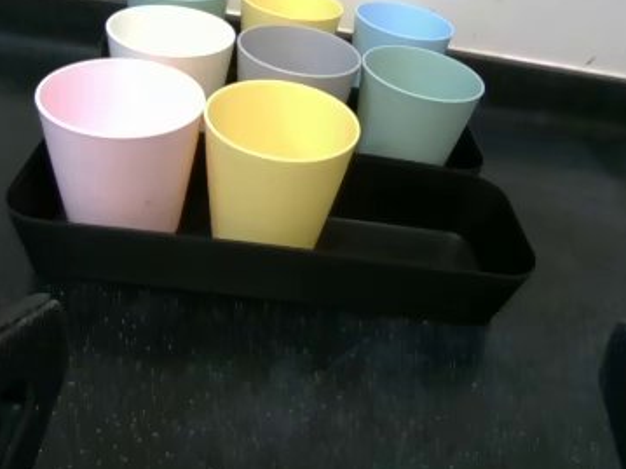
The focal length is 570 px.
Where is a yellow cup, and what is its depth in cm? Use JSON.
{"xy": [279, 128], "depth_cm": 30.4}
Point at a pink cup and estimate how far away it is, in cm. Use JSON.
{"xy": [121, 105], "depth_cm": 29.2}
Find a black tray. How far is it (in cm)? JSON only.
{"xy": [412, 229], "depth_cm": 35.3}
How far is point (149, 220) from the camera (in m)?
0.275
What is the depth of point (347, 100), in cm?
36.9
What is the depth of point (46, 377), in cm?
9.2
